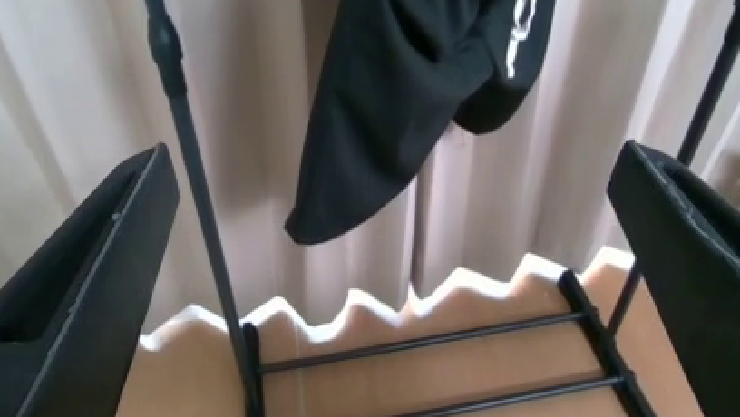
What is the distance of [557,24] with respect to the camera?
37.44 inches

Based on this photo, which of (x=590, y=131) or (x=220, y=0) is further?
(x=590, y=131)

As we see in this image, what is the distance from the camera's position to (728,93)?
1109mm

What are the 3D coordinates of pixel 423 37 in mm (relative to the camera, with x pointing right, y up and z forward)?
(52, 168, 571)

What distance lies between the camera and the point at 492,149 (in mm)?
1146

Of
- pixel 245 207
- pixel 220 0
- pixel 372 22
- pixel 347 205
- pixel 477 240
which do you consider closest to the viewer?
pixel 372 22

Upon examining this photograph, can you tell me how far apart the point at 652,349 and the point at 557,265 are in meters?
0.27

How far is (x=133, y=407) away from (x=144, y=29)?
0.79 meters

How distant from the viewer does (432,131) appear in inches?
26.84

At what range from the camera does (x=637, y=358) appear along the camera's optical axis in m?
1.29

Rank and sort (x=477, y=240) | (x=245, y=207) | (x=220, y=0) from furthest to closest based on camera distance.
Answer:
(x=477, y=240)
(x=245, y=207)
(x=220, y=0)

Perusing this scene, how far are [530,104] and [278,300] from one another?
713 mm

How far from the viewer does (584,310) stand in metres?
1.35

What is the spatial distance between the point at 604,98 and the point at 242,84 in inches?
25.85

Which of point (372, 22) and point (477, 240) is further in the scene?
point (477, 240)

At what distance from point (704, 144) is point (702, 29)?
25.9 cm

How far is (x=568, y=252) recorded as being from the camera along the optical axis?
1397 millimetres

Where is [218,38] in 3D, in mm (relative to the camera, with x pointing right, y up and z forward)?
(-231, 259, 883)

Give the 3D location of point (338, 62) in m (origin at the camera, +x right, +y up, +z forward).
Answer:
(-0.030, 0.135, 0.538)

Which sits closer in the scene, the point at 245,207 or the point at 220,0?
the point at 220,0

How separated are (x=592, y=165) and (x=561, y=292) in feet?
1.18

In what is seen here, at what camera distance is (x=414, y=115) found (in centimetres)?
62.3

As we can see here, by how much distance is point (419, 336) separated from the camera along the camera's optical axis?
1.34 metres
